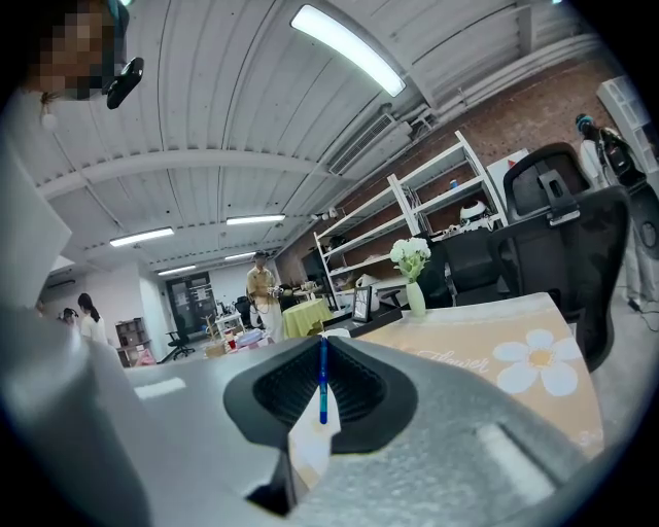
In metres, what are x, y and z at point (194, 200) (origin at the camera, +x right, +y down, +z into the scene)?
(-2.323, -1.052, 2.099)

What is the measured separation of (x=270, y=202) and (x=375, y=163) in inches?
89.02

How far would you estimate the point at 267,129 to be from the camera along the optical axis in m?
1.495

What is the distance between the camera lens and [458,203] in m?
1.719

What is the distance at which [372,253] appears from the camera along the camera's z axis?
3.017 meters

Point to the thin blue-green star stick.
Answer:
(321, 382)

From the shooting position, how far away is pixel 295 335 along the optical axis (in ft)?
5.926

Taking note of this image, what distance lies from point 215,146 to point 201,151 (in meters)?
0.190

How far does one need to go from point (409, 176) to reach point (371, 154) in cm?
81.0

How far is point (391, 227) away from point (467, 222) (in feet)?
3.912

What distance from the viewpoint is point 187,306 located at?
421.1 cm

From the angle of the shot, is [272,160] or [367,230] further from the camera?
[367,230]

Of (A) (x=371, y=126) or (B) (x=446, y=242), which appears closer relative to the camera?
(B) (x=446, y=242)

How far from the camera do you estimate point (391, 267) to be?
266.5 cm

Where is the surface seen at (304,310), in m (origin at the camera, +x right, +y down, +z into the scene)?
(-0.297, 0.611, 1.858)

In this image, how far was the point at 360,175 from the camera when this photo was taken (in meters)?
2.656

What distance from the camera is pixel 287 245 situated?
5408 millimetres

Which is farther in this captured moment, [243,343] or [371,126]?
[371,126]
